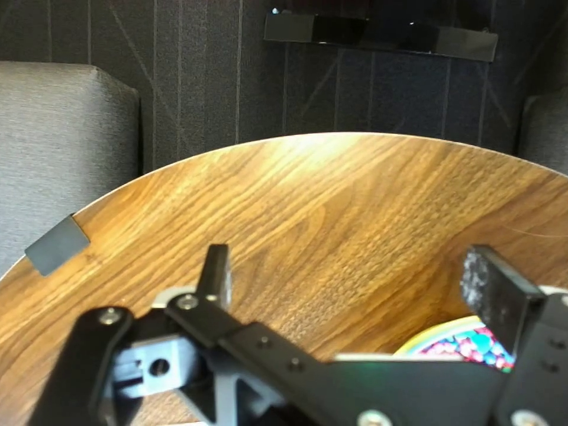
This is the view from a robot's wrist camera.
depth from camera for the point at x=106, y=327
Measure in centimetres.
10.1
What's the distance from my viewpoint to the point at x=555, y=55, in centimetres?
129.0
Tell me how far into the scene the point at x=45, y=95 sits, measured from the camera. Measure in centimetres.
98.6
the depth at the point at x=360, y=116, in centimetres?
134.5
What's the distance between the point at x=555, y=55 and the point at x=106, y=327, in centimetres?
152.1
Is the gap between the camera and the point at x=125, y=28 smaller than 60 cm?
Nope
